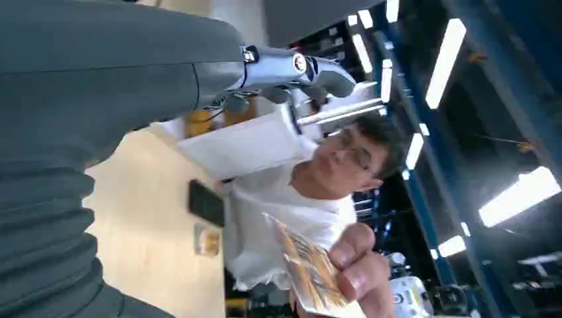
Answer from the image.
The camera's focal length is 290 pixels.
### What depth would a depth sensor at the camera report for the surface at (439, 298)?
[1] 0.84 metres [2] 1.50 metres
[2] 1.50 metres

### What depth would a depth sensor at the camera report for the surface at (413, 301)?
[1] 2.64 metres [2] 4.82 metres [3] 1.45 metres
[3] 1.45 metres

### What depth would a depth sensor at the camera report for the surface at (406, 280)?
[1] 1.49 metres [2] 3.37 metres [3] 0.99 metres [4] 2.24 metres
[1] 1.49 metres

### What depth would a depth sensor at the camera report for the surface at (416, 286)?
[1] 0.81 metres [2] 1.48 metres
[2] 1.48 metres

